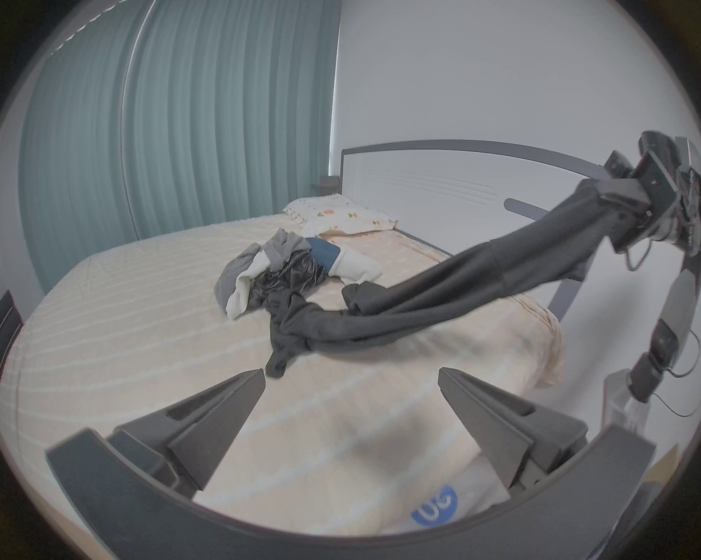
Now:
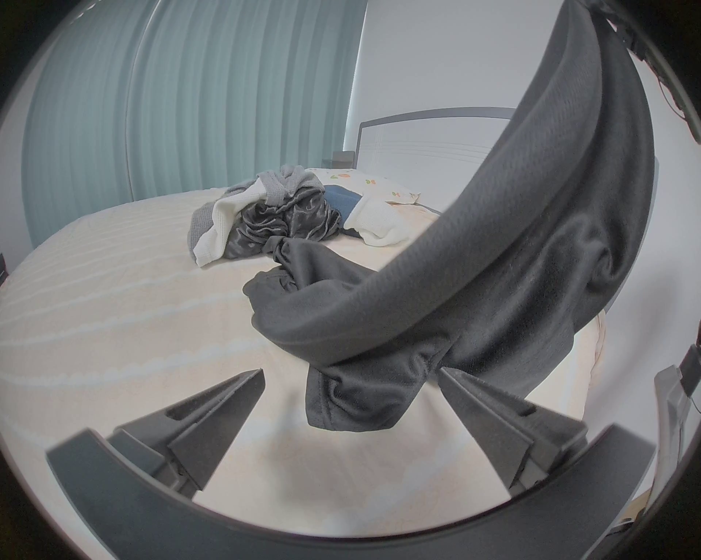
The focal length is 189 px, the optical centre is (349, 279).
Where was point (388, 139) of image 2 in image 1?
[367, 167]
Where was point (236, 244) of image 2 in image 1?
[254, 301]
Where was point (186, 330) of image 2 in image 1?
[236, 365]
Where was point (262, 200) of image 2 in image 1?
[268, 269]
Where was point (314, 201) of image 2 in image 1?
[305, 261]
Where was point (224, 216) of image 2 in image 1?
[243, 283]
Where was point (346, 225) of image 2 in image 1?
[330, 273]
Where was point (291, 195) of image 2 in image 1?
[288, 260]
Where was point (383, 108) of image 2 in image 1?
[361, 137]
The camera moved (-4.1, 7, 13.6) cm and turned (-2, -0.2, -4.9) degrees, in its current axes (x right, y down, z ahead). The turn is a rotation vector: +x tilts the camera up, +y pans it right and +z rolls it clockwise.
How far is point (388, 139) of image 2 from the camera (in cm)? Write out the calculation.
In image 1: (367, 167)
Lens distortion: too large to triangulate
Depth by eye ~ 86.7 cm
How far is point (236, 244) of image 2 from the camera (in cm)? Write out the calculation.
In image 1: (254, 301)
Lens distortion: too large to triangulate
Depth by eye ~ 25.7 cm
